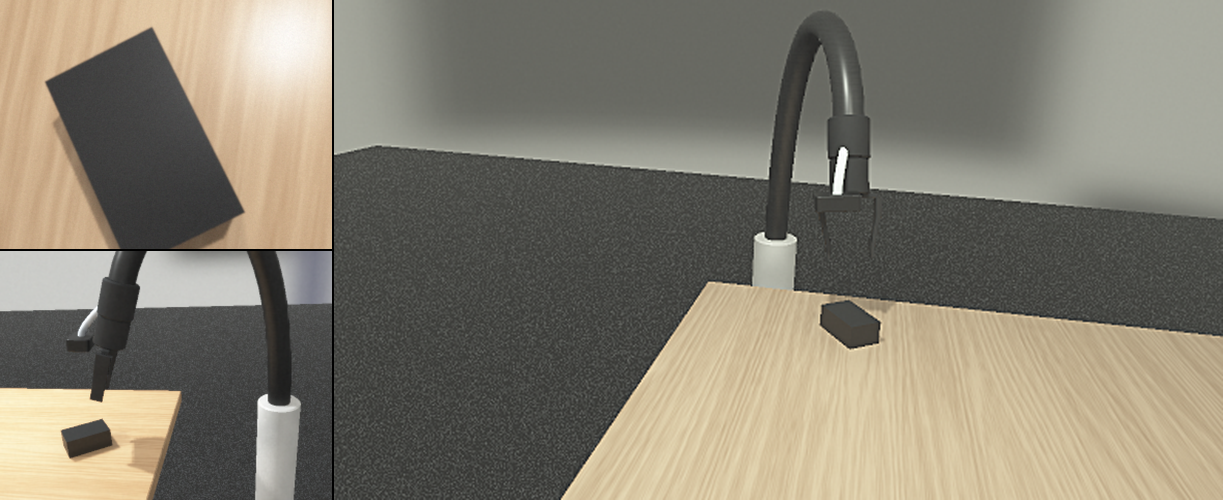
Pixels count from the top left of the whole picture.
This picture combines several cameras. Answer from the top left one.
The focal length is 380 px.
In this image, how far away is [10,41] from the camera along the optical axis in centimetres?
21.1

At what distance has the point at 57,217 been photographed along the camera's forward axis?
0.647 feet

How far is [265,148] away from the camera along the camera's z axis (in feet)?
0.612

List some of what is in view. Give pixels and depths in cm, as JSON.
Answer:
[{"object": "block", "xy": [143, 148], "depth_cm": 15.8}]

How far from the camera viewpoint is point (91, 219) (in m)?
0.195

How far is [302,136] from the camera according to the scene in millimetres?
185

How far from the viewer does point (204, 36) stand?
19.7 cm

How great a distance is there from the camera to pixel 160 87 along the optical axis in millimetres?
160
